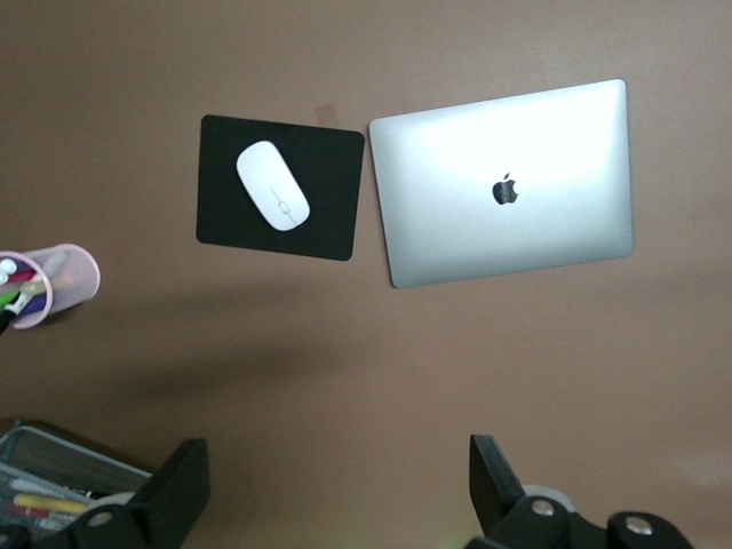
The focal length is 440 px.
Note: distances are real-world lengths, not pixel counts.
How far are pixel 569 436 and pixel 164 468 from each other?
1.989 feet

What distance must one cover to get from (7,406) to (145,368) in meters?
0.226

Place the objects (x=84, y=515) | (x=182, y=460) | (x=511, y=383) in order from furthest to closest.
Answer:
(x=511, y=383) > (x=182, y=460) > (x=84, y=515)

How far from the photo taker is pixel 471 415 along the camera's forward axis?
0.608 m

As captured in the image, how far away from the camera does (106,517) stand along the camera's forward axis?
0.338 ft

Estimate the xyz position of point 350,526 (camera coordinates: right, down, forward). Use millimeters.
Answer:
(-28, 368, 655)

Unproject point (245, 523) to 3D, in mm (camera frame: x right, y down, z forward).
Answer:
(-188, 368, 664)

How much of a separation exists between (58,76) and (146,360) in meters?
0.382

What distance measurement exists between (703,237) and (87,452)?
864 millimetres

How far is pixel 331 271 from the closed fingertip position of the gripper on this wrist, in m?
0.423

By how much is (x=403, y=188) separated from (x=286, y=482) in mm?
452

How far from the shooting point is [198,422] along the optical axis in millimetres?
634

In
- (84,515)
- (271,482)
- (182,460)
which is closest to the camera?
(84,515)

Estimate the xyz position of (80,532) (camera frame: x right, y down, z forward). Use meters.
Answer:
(-0.065, 0.057, 0.099)

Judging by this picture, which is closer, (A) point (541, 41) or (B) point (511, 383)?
(A) point (541, 41)

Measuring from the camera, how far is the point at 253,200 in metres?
0.544

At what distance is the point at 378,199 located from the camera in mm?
557

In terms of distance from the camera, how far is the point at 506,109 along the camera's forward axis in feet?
1.712

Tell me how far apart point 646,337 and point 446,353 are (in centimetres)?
26.0

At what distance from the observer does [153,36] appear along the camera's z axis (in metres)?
0.532

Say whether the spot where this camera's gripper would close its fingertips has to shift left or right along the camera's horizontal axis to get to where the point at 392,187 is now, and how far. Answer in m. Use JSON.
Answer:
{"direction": "right", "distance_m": 0.039}

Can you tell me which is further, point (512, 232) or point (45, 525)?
point (45, 525)

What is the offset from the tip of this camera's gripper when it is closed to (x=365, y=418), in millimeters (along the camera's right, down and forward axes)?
(5, 131, 454)

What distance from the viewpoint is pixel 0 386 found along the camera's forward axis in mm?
639

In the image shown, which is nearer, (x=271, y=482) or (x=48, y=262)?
(x=48, y=262)

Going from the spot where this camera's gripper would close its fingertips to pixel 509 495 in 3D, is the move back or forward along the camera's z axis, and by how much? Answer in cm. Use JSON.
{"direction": "back", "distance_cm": 5.1}

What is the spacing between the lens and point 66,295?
1.769 ft
